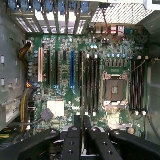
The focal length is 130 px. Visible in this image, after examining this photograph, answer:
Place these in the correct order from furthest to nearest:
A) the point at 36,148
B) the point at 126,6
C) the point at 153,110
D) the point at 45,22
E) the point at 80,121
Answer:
the point at 153,110 → the point at 45,22 → the point at 126,6 → the point at 80,121 → the point at 36,148

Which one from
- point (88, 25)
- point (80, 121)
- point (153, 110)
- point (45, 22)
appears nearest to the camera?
point (80, 121)

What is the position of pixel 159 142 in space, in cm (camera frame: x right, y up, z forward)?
(19.6, -15.6, 33.4)

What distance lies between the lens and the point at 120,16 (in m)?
0.28

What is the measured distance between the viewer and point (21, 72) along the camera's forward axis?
0.31 metres

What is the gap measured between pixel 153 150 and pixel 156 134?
0.32 m

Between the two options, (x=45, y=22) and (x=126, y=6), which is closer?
(x=126, y=6)

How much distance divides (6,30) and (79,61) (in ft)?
0.60

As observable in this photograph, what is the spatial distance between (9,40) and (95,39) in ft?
0.69

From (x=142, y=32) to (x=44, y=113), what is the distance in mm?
317

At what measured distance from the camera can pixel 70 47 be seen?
348 mm

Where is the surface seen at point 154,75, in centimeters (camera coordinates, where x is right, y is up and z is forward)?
(19.2, 1.2, 35.3)

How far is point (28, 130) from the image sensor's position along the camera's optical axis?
0.30 m

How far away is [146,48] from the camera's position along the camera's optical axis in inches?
14.64

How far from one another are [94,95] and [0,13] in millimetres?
273

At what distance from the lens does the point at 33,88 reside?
10.72 inches

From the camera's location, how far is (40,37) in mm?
339

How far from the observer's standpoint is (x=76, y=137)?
95mm

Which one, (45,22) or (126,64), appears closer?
(45,22)

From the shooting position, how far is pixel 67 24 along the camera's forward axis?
28.3 centimetres

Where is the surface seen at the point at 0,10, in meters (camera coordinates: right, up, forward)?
(-0.128, 0.112, 0.202)

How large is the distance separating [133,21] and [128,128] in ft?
0.91
